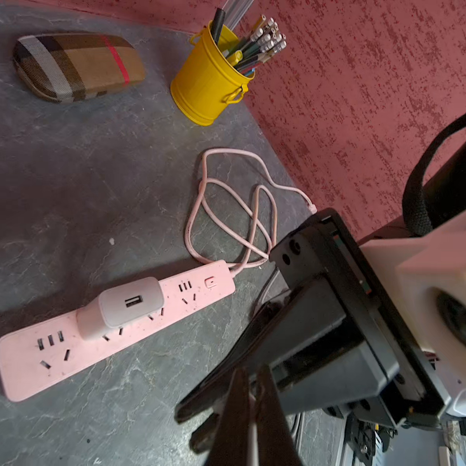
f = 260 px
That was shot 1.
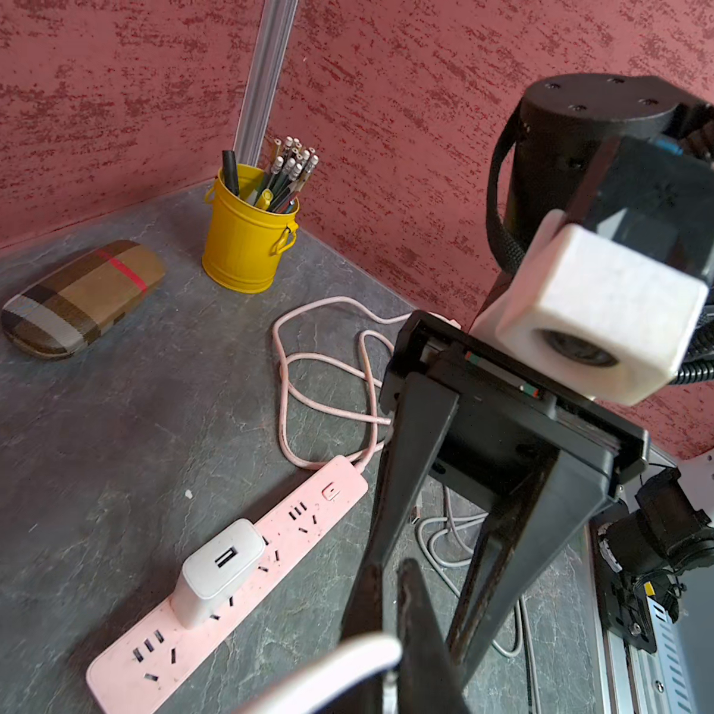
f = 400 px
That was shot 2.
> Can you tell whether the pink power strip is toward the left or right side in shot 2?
Left
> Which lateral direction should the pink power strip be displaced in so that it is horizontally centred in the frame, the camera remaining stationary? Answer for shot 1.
Right
